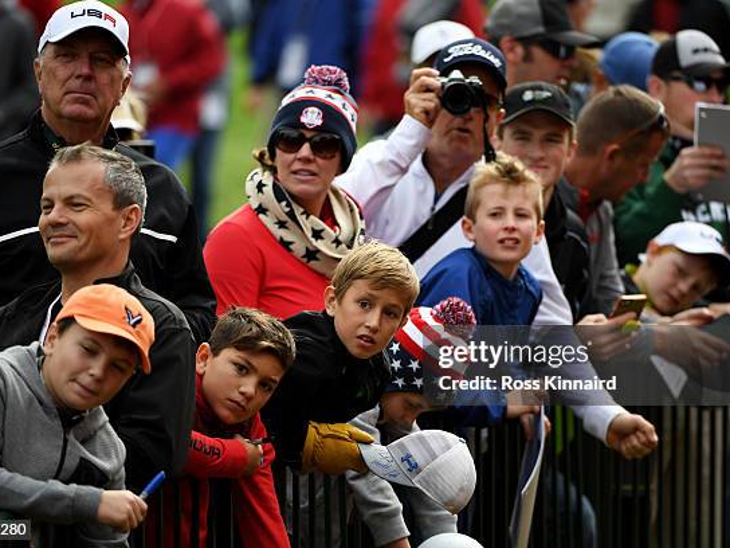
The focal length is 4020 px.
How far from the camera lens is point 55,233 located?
11192 mm

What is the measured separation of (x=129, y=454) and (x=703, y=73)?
29.5 ft

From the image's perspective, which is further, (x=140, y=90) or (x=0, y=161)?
(x=140, y=90)

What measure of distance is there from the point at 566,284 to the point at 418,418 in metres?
2.56

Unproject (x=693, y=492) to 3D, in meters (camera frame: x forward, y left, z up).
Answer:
(16.68, -1.36, -0.90)

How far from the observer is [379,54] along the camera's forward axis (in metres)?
33.4

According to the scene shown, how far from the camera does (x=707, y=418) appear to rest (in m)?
16.8

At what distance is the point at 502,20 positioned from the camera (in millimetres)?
18706

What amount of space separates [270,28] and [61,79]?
71.0ft

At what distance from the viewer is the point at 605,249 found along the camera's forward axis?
1741cm

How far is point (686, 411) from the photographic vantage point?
16.3 m

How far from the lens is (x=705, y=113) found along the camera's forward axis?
1747 centimetres

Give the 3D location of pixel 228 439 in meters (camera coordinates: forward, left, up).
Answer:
(11.81, 0.40, -0.49)

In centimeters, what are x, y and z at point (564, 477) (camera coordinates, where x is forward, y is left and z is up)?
(1579, -78, -80)

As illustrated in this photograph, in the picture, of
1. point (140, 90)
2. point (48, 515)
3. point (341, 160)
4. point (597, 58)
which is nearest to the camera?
point (48, 515)

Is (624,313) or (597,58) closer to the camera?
(624,313)

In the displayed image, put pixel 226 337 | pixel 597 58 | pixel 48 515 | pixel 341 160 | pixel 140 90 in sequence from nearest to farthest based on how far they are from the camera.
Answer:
pixel 48 515, pixel 226 337, pixel 341 160, pixel 597 58, pixel 140 90

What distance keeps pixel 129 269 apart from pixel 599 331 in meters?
3.89

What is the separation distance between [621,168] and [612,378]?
2.65 m

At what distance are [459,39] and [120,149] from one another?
338 cm

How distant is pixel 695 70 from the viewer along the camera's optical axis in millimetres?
19507

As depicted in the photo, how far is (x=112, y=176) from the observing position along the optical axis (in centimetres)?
1133

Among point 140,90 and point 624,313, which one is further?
point 140,90
